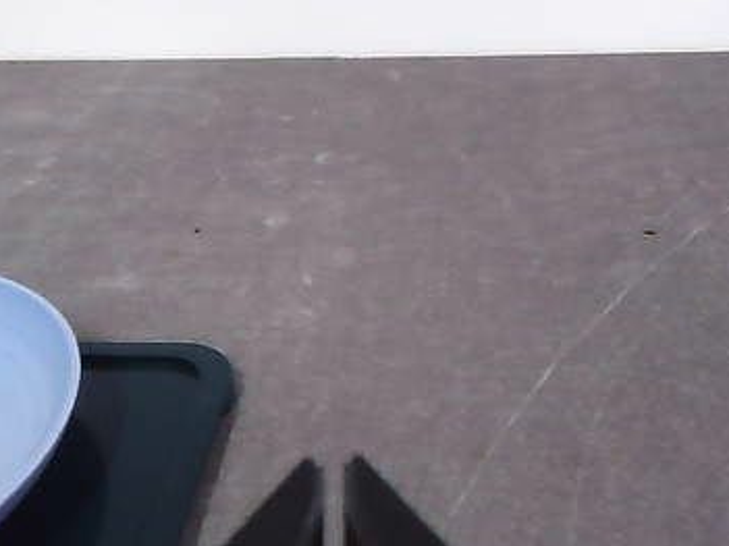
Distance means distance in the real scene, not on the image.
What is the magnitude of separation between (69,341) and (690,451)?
0.725 feet

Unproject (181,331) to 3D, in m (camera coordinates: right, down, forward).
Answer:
(-0.078, 0.025, 0.400)

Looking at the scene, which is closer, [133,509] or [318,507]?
[318,507]

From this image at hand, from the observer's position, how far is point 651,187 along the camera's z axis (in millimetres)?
513

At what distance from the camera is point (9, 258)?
0.46 meters

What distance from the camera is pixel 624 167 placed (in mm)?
535

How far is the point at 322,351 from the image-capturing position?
0.38m

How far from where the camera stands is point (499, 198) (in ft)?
1.66

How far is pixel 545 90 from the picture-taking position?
64.9 cm

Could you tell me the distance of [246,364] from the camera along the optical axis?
0.38 m

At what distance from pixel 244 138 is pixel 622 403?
317mm

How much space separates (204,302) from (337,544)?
32.1 cm

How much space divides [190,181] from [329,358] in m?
0.19

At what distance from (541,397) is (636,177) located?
212mm

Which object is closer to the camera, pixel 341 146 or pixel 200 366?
pixel 200 366

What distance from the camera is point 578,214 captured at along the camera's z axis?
1.598ft

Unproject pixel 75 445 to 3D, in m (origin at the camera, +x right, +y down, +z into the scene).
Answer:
(-0.103, 0.061, 0.332)

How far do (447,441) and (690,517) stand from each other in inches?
3.23

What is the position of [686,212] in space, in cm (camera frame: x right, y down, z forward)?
(16.3, -3.1, 48.5)

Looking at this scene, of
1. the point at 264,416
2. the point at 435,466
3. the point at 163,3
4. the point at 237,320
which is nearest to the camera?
the point at 435,466

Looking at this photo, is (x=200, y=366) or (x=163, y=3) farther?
(x=163, y=3)

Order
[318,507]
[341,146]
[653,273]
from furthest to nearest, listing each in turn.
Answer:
[341,146], [653,273], [318,507]

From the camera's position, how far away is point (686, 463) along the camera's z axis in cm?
32.4
